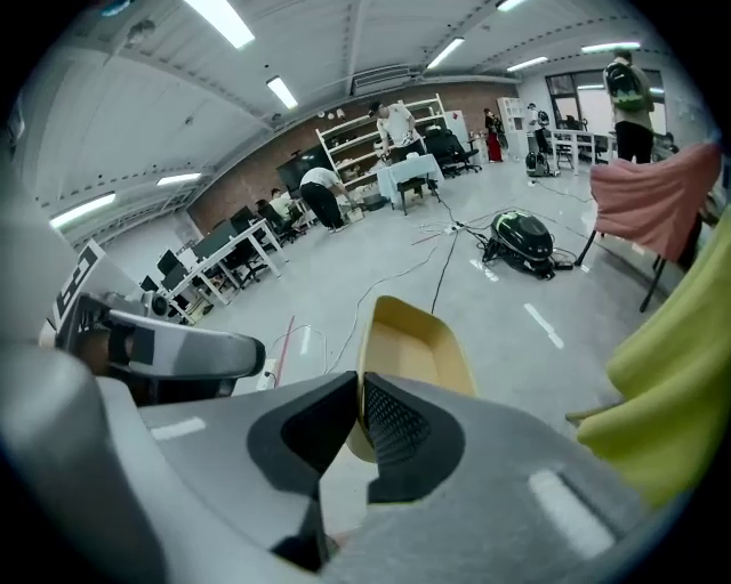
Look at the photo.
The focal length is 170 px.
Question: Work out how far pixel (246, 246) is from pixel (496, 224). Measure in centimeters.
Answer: 319.3

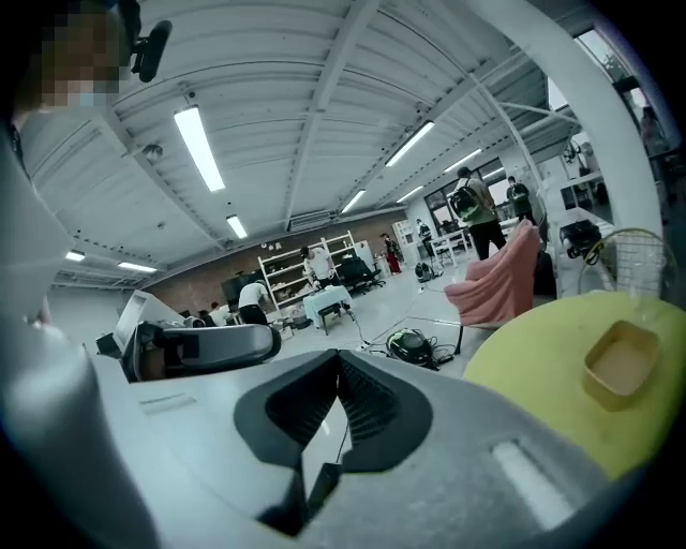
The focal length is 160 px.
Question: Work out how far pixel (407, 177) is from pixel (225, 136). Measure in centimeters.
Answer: 484.1

